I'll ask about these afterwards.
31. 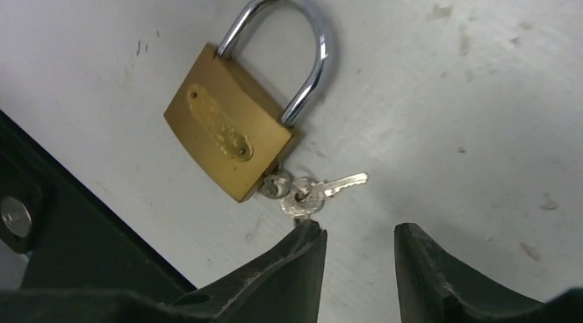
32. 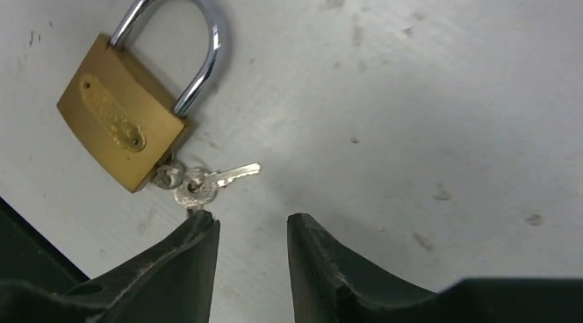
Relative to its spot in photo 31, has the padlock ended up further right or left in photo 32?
left
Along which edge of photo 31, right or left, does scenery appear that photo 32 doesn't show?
left
